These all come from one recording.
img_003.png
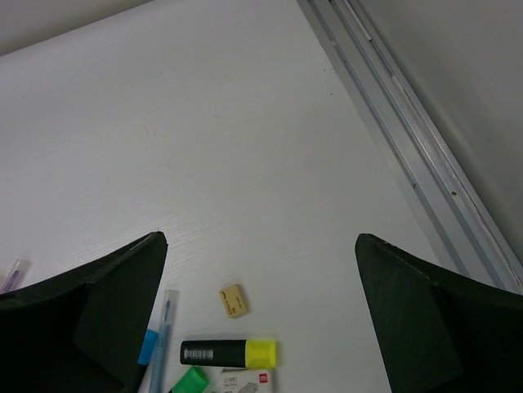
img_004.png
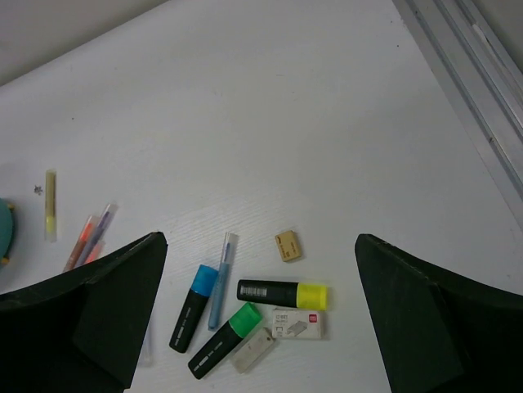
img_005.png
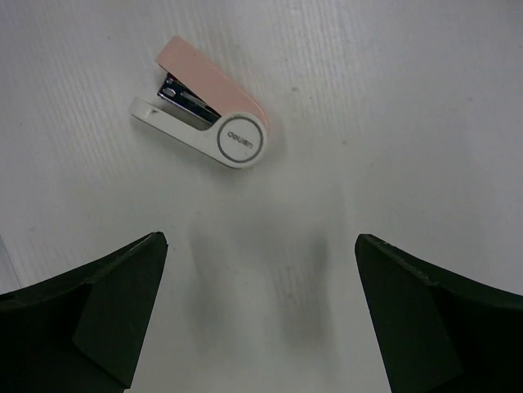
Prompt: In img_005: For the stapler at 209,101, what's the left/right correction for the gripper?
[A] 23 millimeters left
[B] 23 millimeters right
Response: A

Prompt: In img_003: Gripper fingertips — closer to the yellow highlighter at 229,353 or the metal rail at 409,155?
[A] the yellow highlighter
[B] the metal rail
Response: A

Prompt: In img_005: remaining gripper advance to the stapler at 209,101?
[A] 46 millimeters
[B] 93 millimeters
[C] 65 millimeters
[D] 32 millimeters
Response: A

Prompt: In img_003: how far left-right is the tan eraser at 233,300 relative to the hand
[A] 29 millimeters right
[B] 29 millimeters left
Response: B

